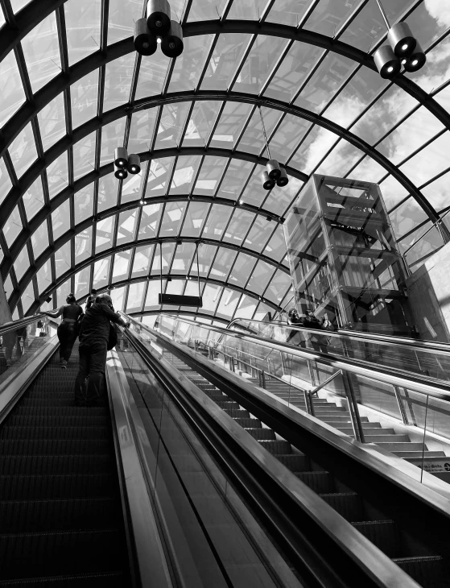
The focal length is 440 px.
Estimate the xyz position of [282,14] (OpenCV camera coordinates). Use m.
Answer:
(2.10, -10.12, 15.88)

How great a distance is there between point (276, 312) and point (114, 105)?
1880 centimetres

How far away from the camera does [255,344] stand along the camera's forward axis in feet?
26.5

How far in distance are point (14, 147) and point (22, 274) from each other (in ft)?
25.0

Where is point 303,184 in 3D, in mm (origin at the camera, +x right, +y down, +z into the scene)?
(4344, -6051, 24094)

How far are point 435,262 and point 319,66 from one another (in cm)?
1021

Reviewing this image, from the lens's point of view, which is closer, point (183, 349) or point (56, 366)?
point (183, 349)

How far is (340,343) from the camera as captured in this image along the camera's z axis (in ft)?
28.6

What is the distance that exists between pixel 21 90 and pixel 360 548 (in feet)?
51.2

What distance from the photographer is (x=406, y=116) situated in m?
18.7

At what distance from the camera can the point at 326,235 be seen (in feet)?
54.8

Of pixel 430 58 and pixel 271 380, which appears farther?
pixel 430 58

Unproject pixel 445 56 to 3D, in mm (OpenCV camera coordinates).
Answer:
(8326, -8949, 16516)

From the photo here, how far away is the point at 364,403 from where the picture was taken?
4.63 m

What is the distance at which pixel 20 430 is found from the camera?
4723mm

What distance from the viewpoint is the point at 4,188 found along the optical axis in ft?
52.2

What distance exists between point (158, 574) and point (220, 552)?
2.07 ft

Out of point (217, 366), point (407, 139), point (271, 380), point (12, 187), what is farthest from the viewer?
point (407, 139)

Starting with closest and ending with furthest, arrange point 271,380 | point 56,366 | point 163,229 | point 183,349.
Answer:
point 183,349 → point 271,380 → point 56,366 → point 163,229

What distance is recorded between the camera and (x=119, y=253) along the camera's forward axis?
26.5 m

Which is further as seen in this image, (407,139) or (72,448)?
(407,139)

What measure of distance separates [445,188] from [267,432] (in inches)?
739

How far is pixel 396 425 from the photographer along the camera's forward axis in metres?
4.61
